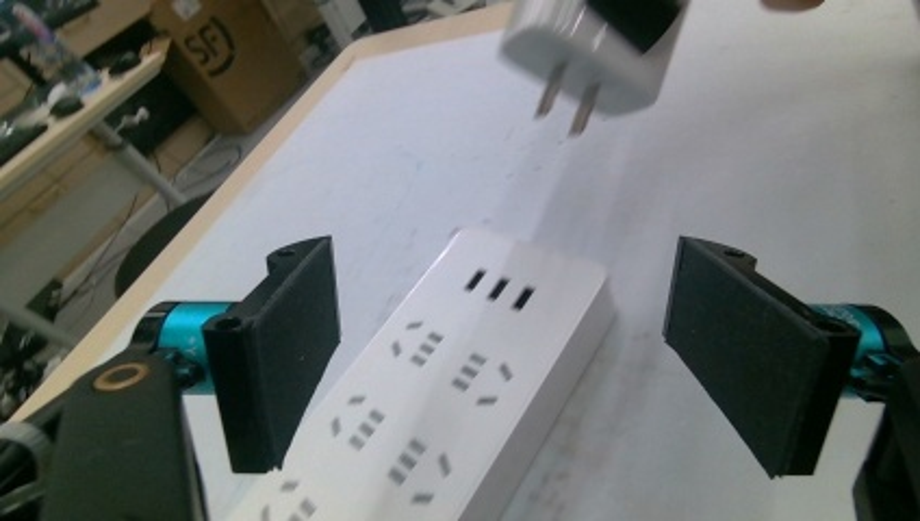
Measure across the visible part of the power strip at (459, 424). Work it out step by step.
Actual size ≈ 8.9 cm
Opposite edges: (363, 352), (524, 474)
Size in pixels = √((524 − 363)² + (474 − 352)²) = 202 px
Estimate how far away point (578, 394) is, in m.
0.20
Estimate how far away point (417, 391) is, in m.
0.20
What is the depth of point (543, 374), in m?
0.18
